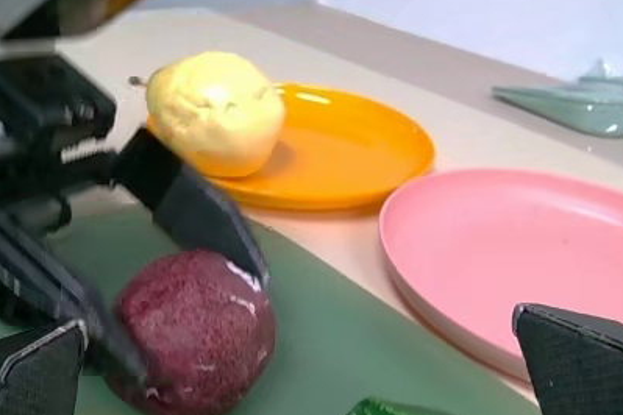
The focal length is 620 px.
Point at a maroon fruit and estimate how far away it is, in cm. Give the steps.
Position in the image: (200, 317)
Opposite edges: (140, 409), (235, 267)
Apparent span = sqrt((235 - 140)^2 + (409 - 267)^2) = 171 px
Real span ≈ 5.8 cm
Distance from the camera = focal length * real span / apparent span = 620 * 5.8 / 171 = 21.0 cm
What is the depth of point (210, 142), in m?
0.35
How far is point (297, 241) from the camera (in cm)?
34.2
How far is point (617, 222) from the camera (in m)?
0.36
